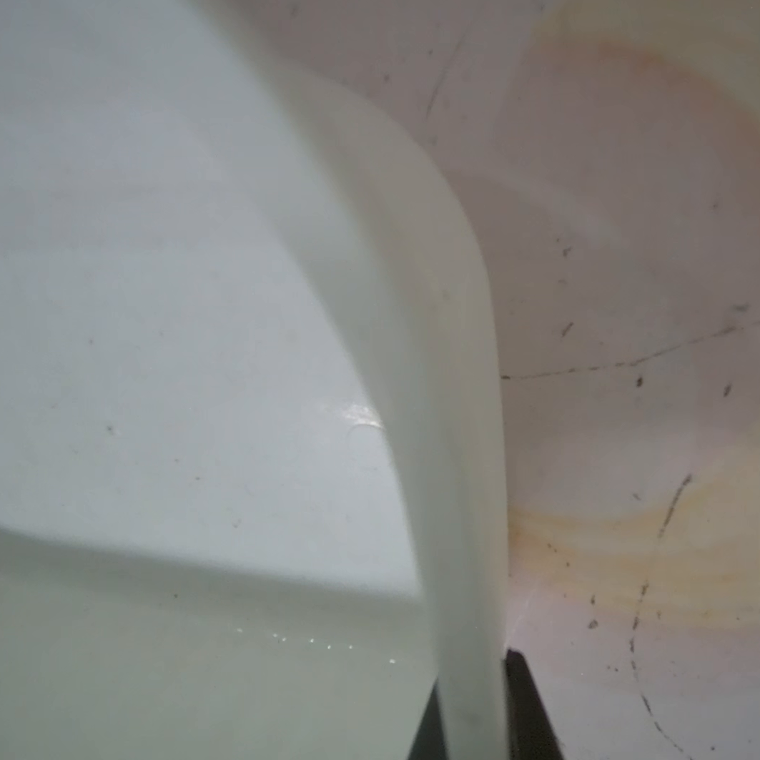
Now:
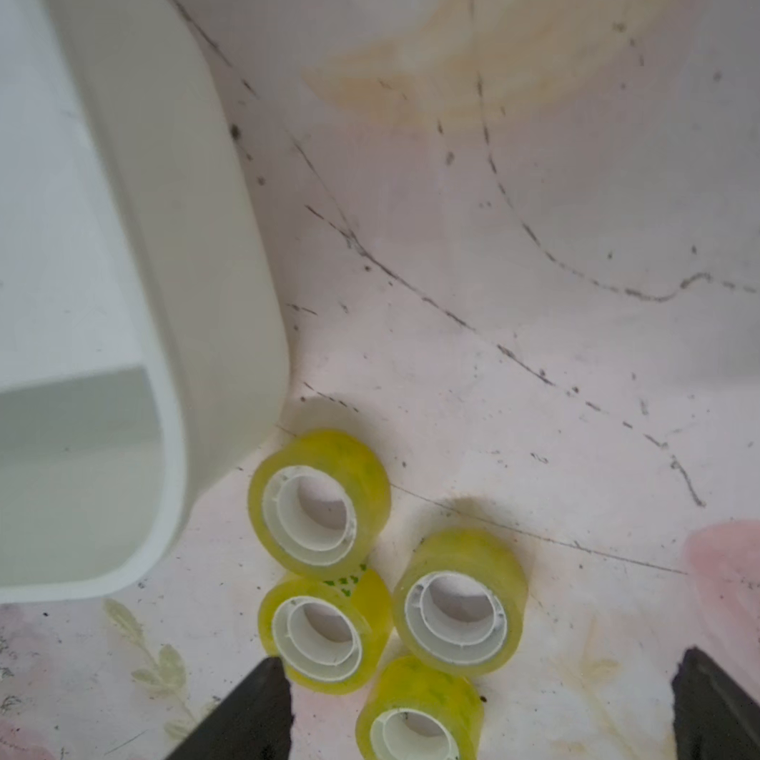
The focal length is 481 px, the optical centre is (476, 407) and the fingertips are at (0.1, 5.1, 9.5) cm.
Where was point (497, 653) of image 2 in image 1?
out of view
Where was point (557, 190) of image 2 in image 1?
[685, 687]
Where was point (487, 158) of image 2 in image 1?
[628, 639]
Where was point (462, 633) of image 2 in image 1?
out of view
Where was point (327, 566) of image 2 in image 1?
out of view
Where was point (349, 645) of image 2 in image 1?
out of view
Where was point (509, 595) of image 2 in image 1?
out of view
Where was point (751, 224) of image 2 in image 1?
out of view
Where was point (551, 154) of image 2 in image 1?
[689, 661]
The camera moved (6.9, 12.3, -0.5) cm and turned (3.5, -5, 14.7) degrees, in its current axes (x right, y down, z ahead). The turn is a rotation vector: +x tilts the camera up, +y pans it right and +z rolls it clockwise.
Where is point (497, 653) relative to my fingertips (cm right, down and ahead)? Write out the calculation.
Same point in image 1: out of view, so can't triangulate
Depth ≈ 16.5 cm
Right of the camera ≈ 0.7 cm
Down from the camera ≈ 7.9 cm
From the fingertips = (right, down, depth) − fingertips = (0.7, 7.9, 16.5) − (0.1, 5.1, 9.5) = (0.6, 2.8, 7.0) cm
Between the fingers? no
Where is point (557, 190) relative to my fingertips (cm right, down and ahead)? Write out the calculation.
Same point in image 1: (685, 687)
Lens distortion: small
With the camera's turn undone = (685, 687) rotated by (-3.5, 5, -14.7) degrees = (821, 669)
Parallax in y = 669 − 190 = 479 px
Pixels from centre = 669 − 407 = 262 px
Depth = (focal length × move down − pixels from centre × move ahead) ÷ parallax = (481 × 12.3 − 262 × (-0.5)) ÷ 479 = (5916.3 − (-131)) ÷ 479 = 6047.3 ÷ 479 = 12.6 cm
Right of the camera ≈ 2.1 cm
Down from the camera ≈ -5.3 cm
From the fingertips = (right, down, depth) − fingertips = (2.1, -5.3, 12.6) − (0.1, 5.1, 9.5) = (2.0, -10.4, 3.1) cm
Between the fingers? no
